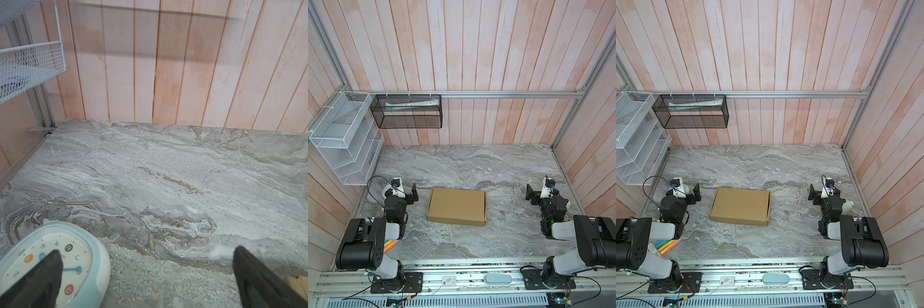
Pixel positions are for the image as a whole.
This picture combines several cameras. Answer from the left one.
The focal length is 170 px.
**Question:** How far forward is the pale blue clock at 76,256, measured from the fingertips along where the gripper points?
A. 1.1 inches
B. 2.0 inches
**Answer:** B

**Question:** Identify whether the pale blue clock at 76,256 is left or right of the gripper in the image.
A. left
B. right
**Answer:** A

